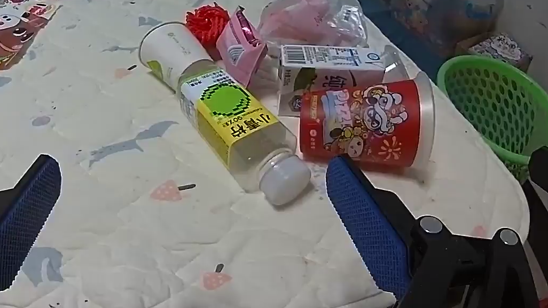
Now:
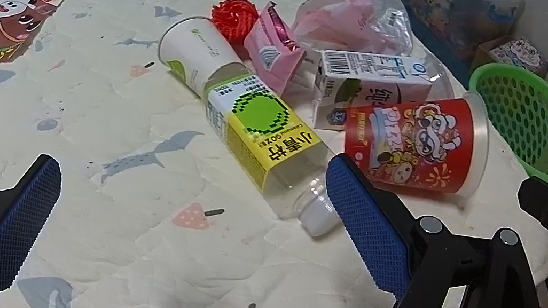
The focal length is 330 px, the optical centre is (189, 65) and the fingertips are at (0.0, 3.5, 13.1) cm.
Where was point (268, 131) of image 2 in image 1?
[231, 114]
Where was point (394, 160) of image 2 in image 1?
[345, 135]
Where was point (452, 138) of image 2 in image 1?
[398, 113]
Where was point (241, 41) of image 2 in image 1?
[213, 42]
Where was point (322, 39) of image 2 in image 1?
[284, 36]
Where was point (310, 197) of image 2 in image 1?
[268, 168]
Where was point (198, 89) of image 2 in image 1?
[174, 84]
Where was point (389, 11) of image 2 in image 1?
[344, 8]
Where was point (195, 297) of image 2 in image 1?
[169, 259]
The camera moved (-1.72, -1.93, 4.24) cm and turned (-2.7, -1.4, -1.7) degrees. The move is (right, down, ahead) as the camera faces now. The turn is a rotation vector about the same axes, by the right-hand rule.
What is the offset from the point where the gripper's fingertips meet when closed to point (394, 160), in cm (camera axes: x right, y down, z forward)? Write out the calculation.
Same point in image 1: (345, 135)
Lens distortion: too large to triangulate
Depth by eye ≈ 19.6 cm
Right of the camera ≈ 14.7 cm
Down from the camera ≈ 6.8 cm
From the fingertips = (right, down, depth) - fingertips = (14.7, 6.8, 19.6) - (0.0, 3.5, 13.1) = (14.7, 3.3, 6.5) cm
Between the fingers? no
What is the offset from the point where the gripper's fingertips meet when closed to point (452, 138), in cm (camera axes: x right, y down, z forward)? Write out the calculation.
Same point in image 1: (398, 113)
Lens distortion: too large to triangulate
Depth by eye ≈ 17.3 cm
Right of the camera ≈ 18.5 cm
Down from the camera ≈ 5.2 cm
From the fingertips = (right, down, depth) - fingertips = (18.5, 5.2, 17.3) - (0.0, 3.5, 13.1) = (18.5, 1.7, 4.2) cm
Between the fingers? no
